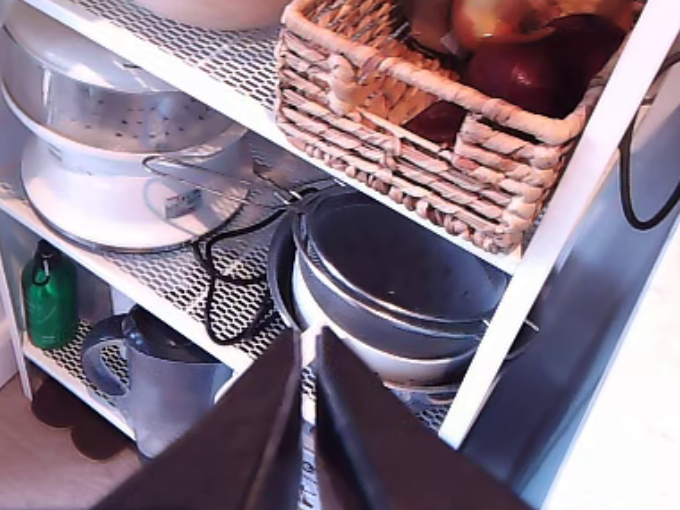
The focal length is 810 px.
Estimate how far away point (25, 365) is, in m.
1.263
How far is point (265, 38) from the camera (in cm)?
67.3
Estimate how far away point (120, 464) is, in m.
1.249
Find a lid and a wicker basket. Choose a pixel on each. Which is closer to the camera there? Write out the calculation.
Lid: at (45, 38), depth ≈ 74.0 cm
Wicker basket: at (351, 79), depth ≈ 50.3 cm
Compare the depths: 50.3 < 74.0
Closer to the camera: wicker basket
